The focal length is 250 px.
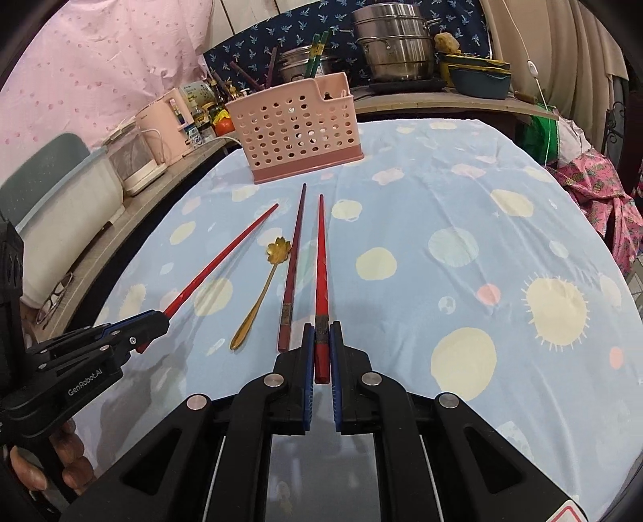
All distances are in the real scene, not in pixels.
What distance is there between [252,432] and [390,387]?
4.3cm

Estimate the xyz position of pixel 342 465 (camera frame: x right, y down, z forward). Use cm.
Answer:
(1.1, 10.8, 10.7)

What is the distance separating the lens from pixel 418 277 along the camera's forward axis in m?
0.182

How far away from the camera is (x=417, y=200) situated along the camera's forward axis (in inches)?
9.72

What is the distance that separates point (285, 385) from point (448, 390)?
104mm

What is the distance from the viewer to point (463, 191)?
0.790ft

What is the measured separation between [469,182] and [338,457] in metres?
0.302

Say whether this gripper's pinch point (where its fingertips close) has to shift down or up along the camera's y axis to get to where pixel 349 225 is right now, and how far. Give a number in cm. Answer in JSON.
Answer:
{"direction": "up", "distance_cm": 8.1}

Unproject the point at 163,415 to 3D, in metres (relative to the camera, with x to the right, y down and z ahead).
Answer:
(-0.129, 0.118, 0.145)

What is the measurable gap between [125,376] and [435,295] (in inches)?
11.81

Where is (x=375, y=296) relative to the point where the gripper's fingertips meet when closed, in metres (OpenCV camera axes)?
(0.037, -0.017, 0.053)

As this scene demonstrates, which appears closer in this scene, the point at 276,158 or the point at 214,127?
the point at 276,158

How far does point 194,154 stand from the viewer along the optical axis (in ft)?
2.059

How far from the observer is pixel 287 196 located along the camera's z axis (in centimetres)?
32.1

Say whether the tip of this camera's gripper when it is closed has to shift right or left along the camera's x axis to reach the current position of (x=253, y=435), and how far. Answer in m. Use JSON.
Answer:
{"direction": "left", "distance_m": 0.018}

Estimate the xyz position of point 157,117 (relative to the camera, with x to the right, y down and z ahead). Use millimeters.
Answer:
(-530, -487, 553)

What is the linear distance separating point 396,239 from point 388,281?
0.049 meters

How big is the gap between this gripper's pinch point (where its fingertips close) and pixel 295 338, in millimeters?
50

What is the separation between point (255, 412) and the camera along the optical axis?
59 mm

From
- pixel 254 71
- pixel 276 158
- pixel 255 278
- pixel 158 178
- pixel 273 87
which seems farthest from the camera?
pixel 254 71

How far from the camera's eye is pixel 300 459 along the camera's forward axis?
0.113 metres

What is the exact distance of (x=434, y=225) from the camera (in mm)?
216

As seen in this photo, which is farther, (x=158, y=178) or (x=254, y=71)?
(x=254, y=71)

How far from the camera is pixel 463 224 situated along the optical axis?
207mm

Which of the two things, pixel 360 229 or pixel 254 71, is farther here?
pixel 254 71

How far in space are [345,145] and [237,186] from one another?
19.4 centimetres

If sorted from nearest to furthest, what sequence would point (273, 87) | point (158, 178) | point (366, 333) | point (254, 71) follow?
point (366, 333)
point (273, 87)
point (158, 178)
point (254, 71)
